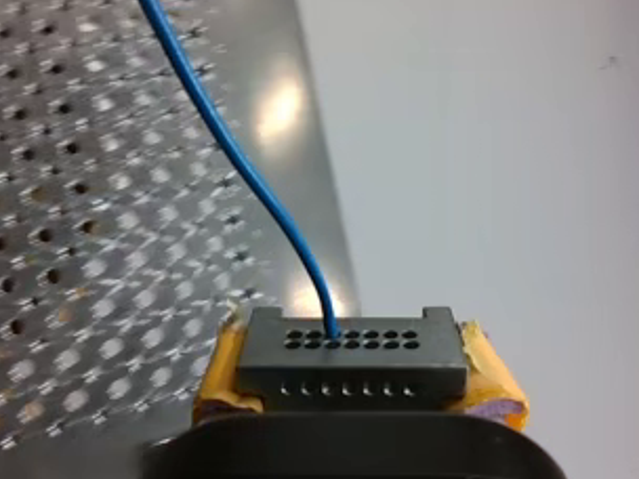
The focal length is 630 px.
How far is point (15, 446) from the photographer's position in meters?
0.29

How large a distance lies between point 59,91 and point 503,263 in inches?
11.08

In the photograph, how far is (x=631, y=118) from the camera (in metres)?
0.45

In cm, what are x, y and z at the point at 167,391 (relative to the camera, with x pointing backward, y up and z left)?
(-31.7, -7.6, 7.6)

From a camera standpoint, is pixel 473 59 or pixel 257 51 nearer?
pixel 257 51

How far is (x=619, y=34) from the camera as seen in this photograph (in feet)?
1.49

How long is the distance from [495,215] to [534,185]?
37 mm

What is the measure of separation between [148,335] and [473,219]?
0.709 feet

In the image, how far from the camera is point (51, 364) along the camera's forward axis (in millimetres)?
303

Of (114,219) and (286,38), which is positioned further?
(286,38)

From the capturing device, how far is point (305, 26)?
0.38m

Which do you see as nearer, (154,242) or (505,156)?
(154,242)

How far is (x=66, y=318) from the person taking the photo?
0.31 metres

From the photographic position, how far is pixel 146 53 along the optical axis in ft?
1.08

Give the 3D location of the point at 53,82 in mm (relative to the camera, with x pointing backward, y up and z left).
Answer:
(-315, 76, 129)

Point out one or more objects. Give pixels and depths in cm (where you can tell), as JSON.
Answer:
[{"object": "black connector", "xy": [354, 356]}, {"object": "blue cable", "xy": [240, 162]}, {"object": "desk", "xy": [17, 246], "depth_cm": 30.4}]

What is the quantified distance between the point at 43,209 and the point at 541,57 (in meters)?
0.33

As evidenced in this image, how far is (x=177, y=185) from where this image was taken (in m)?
0.33
